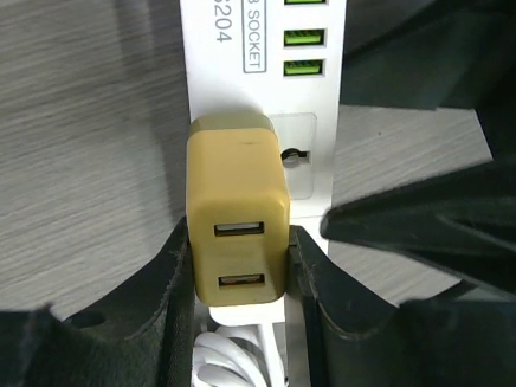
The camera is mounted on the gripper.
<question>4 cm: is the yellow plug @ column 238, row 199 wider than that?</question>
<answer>nope</answer>
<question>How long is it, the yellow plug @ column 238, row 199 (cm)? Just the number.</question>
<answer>5.6</answer>
